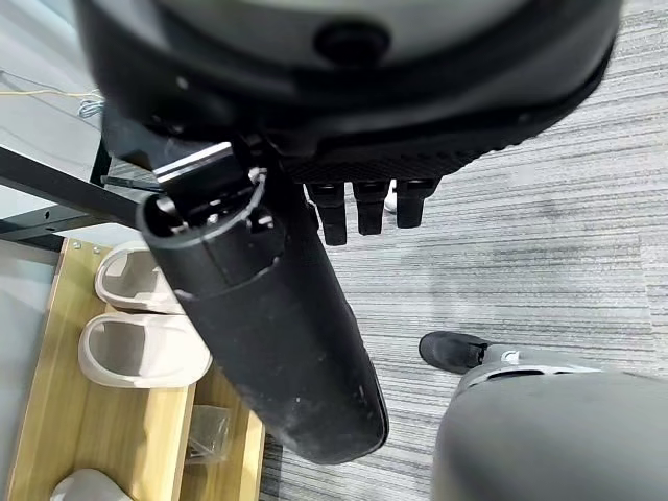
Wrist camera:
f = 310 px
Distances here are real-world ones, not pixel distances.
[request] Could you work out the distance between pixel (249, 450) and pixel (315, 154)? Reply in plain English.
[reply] As the crow flies, pixel (249, 450) to pixel (315, 154) is 649 mm.
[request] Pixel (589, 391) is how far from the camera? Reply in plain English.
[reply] Looking through the camera, pixel (589, 391) is about 111 mm away.
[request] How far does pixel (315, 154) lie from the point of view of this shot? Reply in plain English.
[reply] The z-distance from the camera to pixel (315, 154) is 64 mm.
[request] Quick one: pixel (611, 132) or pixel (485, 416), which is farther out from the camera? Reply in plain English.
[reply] Between pixel (611, 132) and pixel (485, 416), the one that lies farther from the camera is pixel (611, 132).
